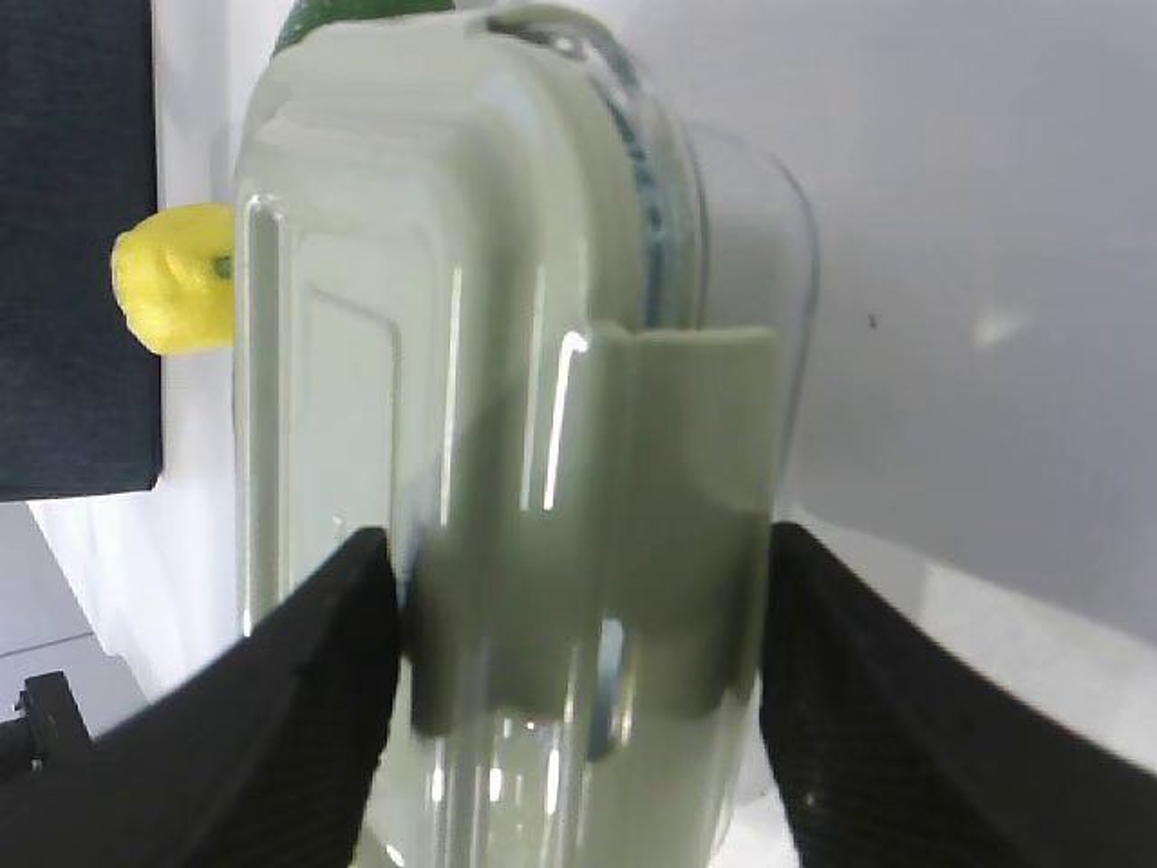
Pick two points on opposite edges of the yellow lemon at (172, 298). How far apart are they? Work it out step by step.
Real size: about 4.4 cm
Endpoints: (172, 208), (172, 351)
Apparent size = 351 - 208 = 143 px
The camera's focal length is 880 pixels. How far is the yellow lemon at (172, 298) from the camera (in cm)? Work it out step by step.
Distance from the camera = focal length * real size / apparent size = 880 * 4.4 / 143 = 27.1 cm
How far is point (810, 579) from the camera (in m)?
0.100
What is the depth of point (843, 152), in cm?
12.8
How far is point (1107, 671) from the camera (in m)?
0.107
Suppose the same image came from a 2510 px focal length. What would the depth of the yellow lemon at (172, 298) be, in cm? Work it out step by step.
Distance from the camera = focal length * real size / apparent size = 2510 * 4.4 / 143 = 77.2 cm
